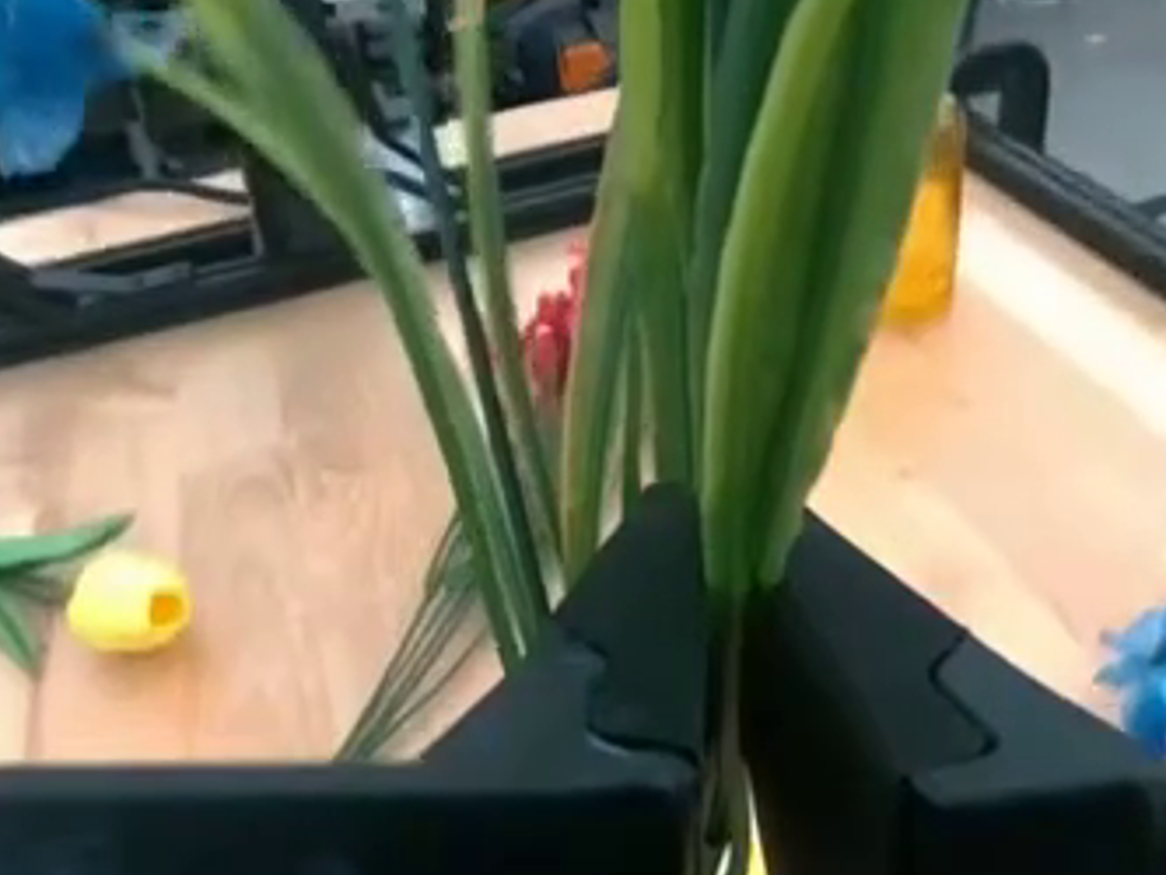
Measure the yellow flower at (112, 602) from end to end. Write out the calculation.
Physical span ≈ 4.0 cm
Opposite edges: (71, 602), (187, 602)
Span in the image = 187 - 71 = 116 px
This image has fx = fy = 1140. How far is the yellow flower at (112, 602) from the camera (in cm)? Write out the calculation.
Depth = focal length · physical span / span in the image = 1140 · 4.0 / 116 = 39.3 cm
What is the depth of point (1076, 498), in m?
0.424
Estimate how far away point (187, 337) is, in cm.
58.3
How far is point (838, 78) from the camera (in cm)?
8.1
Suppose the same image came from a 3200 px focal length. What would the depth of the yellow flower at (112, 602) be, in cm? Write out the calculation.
Depth = focal length · physical span / span in the image = 3200 · 4.0 / 116 = 110.3 cm
